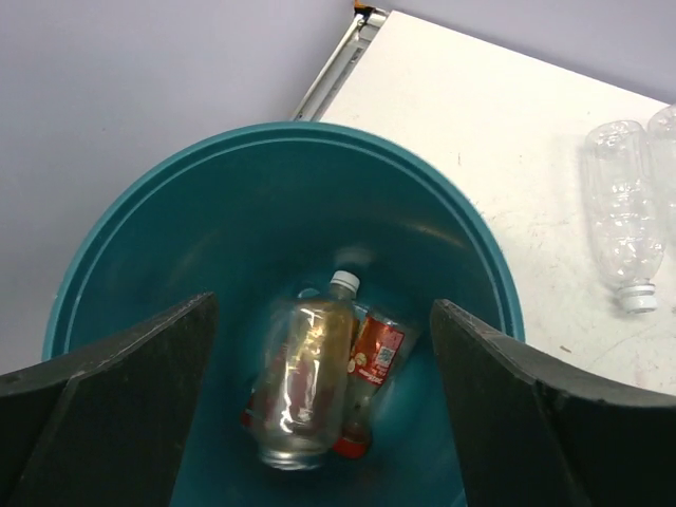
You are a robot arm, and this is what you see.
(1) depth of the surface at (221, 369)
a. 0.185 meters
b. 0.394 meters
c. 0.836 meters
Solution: b
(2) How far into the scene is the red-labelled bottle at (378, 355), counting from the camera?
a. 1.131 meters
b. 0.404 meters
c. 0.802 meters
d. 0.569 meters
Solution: b
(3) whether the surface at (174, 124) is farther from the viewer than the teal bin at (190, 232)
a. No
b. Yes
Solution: b
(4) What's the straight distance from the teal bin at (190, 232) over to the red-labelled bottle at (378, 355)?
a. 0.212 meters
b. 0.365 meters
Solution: a
